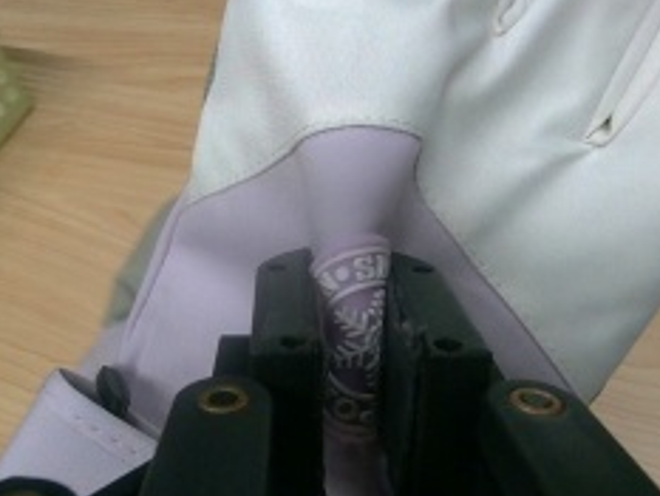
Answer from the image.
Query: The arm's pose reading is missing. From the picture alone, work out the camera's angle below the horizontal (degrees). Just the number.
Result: 54
